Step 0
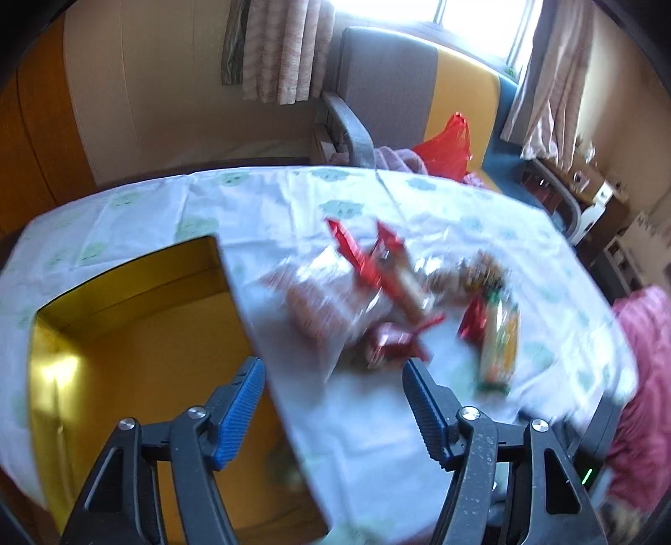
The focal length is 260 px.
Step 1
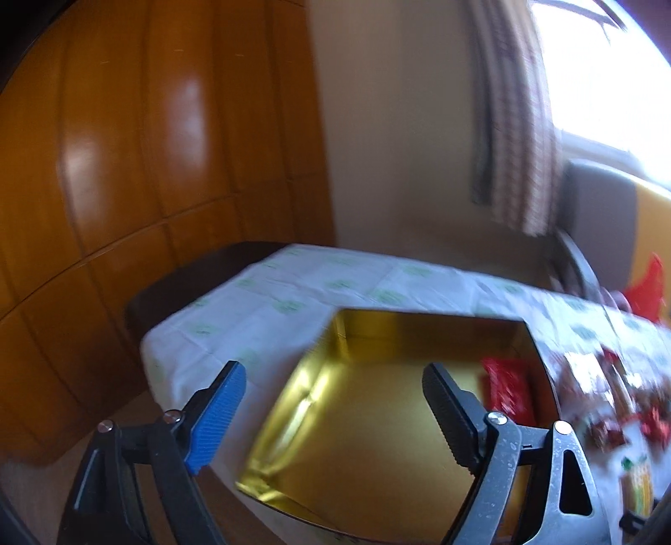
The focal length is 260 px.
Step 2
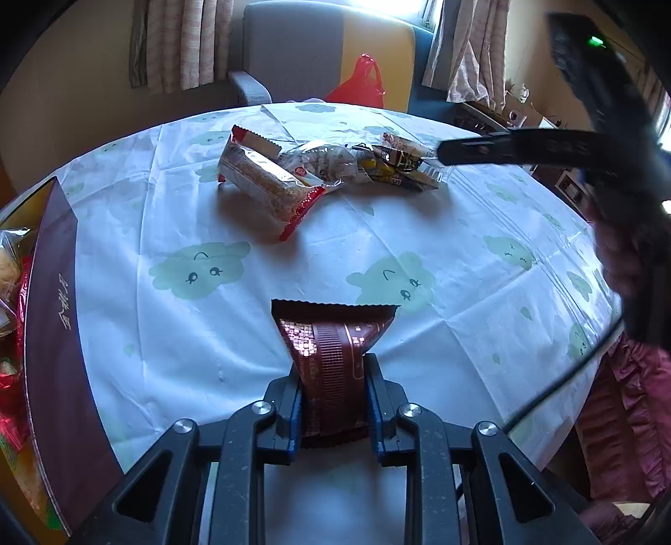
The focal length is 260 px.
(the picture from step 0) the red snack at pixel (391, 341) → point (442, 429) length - 161 millimeters
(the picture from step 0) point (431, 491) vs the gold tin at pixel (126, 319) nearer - point (431, 491)
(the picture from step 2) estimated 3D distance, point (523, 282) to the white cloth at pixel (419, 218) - 113 millimeters
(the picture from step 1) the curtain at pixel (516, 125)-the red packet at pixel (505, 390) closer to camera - the red packet
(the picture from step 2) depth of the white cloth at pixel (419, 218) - 208 millimeters
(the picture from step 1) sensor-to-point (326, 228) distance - 1734 millimeters
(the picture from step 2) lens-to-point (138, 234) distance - 148 millimeters
